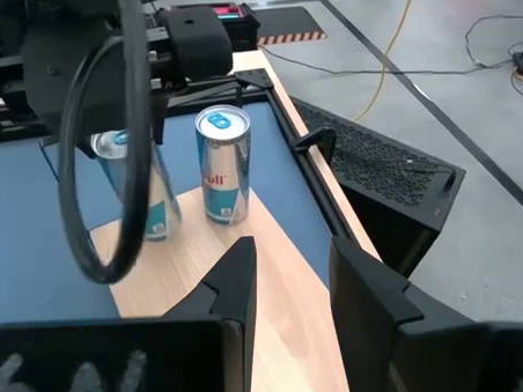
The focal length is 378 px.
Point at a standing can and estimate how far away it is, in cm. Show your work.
Pixel: (222, 163)
Edge pixels: (201, 164), (249, 164)
Span in pixels = 249 - 201 = 48 px
Real span: about 4.8 cm
Depth = focal length * real span / span in pixels = 378 * 4.8 / 48 = 37.8 cm
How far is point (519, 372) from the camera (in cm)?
4.0
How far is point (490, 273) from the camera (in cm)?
139.0
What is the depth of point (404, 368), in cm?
6.3
